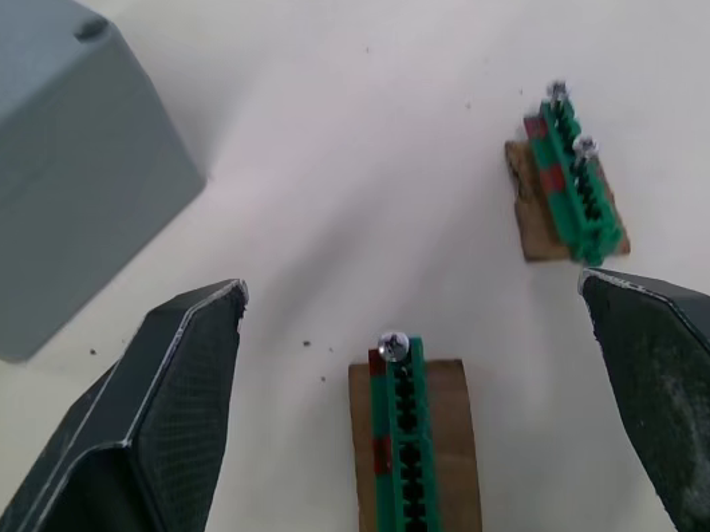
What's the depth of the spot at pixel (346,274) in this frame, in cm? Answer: Around 13.9 cm.
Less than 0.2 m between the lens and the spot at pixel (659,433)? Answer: Yes.
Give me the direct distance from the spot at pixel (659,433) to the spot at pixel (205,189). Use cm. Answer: Around 13.2 cm.
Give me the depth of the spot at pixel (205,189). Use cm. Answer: Around 15.9 cm.
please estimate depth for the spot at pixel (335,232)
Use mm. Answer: Around 146 mm.
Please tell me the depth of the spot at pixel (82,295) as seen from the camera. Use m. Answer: Around 0.143 m.
